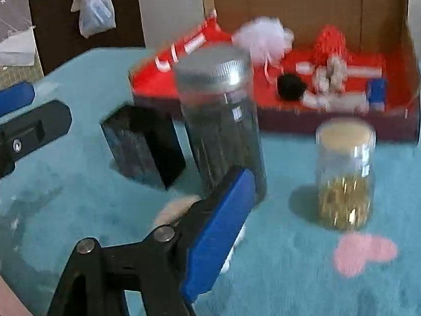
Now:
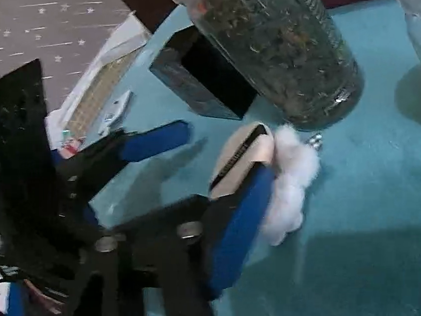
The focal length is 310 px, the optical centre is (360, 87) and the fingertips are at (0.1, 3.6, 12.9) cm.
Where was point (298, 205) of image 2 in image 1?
[229, 256]
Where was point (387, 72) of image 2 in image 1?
[283, 186]
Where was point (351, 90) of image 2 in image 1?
[260, 194]
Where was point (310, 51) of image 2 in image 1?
[251, 166]
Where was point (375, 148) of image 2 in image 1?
[276, 230]
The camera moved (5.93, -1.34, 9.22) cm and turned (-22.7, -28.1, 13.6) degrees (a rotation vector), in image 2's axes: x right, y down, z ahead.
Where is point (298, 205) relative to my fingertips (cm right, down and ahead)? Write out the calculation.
Same point in image 1: (229, 256)
Lens distortion: too large to triangulate
Depth: about 13.2 cm
Right of the camera: about -2.8 cm
Down from the camera: about 5.4 cm
From the fingertips = (right, down, depth) - fingertips = (-2.8, 5.4, 13.2) - (0.1, 3.6, 12.9) = (-2.9, 1.8, 0.3) cm
Between the fingers? maybe
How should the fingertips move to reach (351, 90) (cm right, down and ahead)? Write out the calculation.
Same point in image 1: (260, 194)
Lens distortion: too large to triangulate
Depth: about 17.1 cm
Right of the camera = (x - centre x) * depth / focal length = (351 - 360) * 17.1 / 310 = -0.5 cm
Down from the camera = (y - centre y) * depth / focal length = (90 - 87) * 17.1 / 310 = 0.2 cm
From the fingertips = (right, down, depth) - fingertips = (-0.5, 0.2, 17.1) - (0.1, 3.6, 12.9) = (-0.6, -3.4, 4.2) cm
Between the fingers? no
